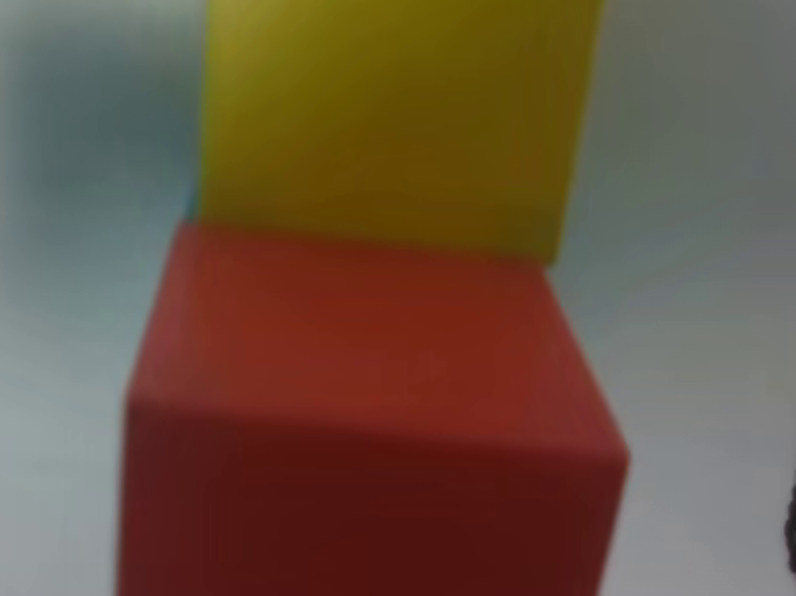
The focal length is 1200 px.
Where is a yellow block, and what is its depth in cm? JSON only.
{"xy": [403, 12], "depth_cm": 12.2}
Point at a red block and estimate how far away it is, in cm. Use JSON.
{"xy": [372, 435], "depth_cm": 9.8}
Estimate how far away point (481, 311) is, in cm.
11.8
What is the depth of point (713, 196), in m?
0.164
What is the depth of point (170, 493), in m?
0.101
